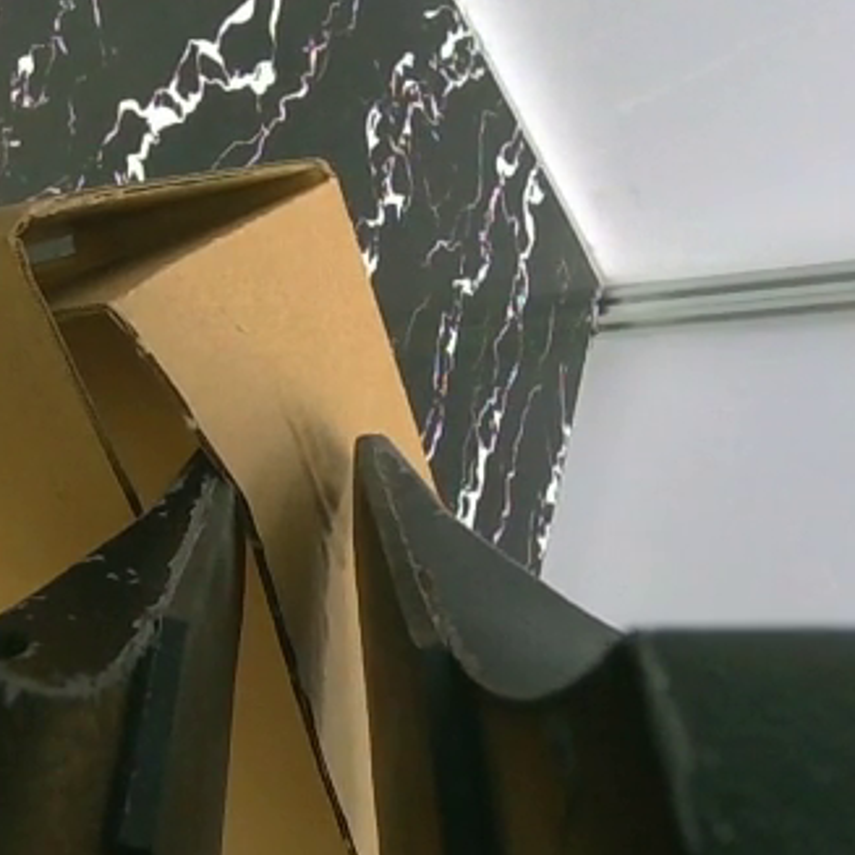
The cardboard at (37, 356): left or right of the hand? Answer in a sentence. -> Compared with the jaws, the cardboard is off to the left.
